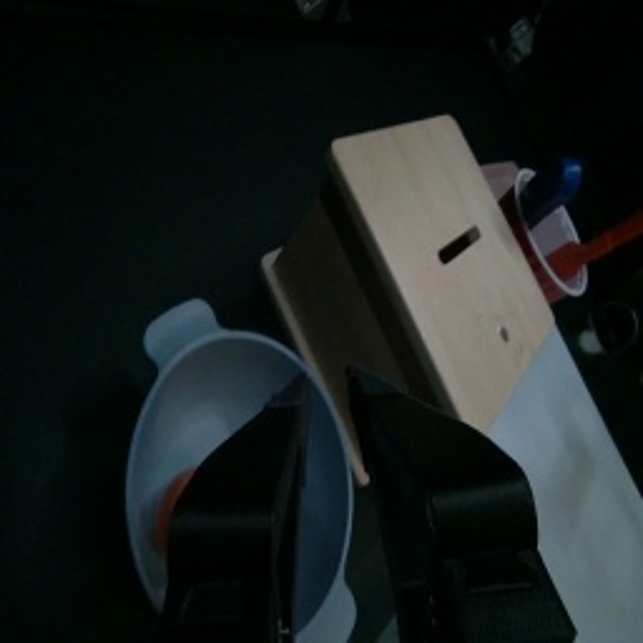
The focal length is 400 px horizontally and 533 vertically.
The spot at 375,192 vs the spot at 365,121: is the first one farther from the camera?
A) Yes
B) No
B
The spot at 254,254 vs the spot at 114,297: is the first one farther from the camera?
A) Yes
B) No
A
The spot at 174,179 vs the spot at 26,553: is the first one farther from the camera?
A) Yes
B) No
A
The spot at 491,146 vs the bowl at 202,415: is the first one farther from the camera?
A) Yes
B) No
A
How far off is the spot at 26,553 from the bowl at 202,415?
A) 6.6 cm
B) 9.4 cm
B
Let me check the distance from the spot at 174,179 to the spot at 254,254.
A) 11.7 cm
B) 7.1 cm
B
